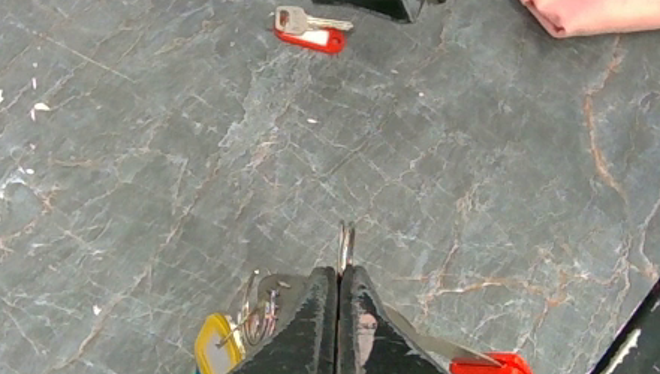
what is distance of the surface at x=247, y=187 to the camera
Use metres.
0.379 m
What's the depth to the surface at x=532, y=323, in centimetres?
37.3 cm
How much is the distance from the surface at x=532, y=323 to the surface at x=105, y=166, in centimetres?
26.1 cm
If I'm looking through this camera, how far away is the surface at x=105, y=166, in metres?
0.369 m
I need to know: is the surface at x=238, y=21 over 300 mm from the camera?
yes
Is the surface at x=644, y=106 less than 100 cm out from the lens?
yes
